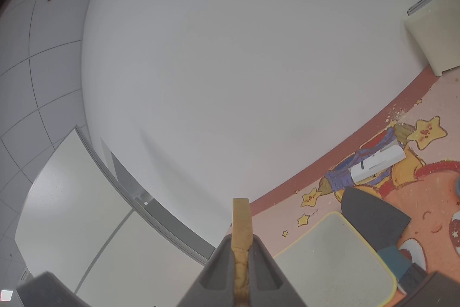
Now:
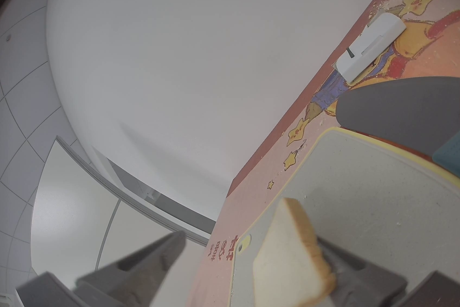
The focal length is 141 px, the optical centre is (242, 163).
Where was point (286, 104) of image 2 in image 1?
[302, 165]
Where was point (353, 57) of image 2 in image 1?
[363, 168]
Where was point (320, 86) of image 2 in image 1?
[333, 166]
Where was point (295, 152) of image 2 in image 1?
[308, 215]
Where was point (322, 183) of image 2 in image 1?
[325, 246]
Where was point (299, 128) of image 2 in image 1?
[312, 196]
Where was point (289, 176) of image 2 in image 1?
[301, 232]
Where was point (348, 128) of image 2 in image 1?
[346, 217]
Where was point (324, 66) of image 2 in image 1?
[340, 147]
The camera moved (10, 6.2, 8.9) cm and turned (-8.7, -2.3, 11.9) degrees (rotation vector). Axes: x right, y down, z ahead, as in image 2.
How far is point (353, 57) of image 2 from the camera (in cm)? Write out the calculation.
Same point in image 1: (363, 168)
Lens distortion: too large to triangulate
Depth by eye ~ 12.1 cm
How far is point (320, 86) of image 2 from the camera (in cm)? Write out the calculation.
Same point in image 1: (333, 166)
Lens distortion: too large to triangulate
Depth by eye ~ 24.6 cm
